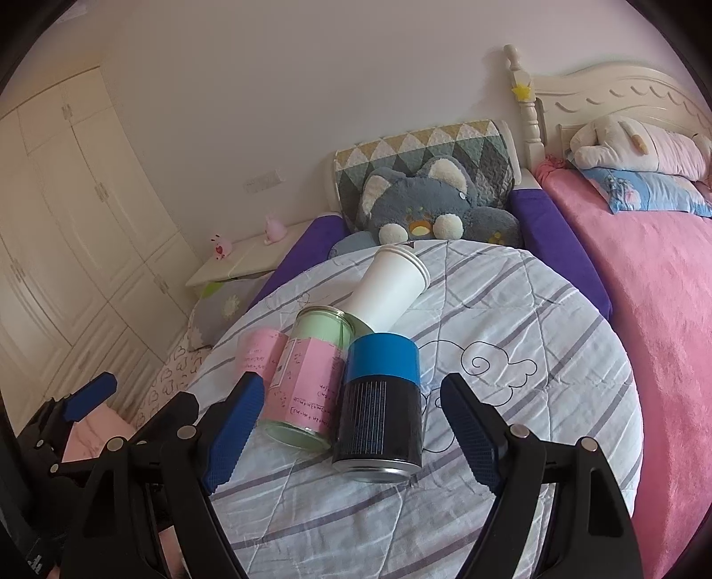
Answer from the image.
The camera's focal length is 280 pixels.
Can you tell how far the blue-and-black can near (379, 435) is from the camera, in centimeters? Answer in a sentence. The blue-and-black can near (379, 435) has a depth from the camera of 16.5 cm.
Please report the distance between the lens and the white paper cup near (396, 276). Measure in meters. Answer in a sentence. Relative to the camera, the white paper cup near (396, 276) sits at a depth of 0.291 m.
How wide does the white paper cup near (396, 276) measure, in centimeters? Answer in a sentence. In reality, the white paper cup near (396, 276) is 6.1 cm wide.
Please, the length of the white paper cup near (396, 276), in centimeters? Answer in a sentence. The true length of the white paper cup near (396, 276), not its pixel size, is 10.0 cm.
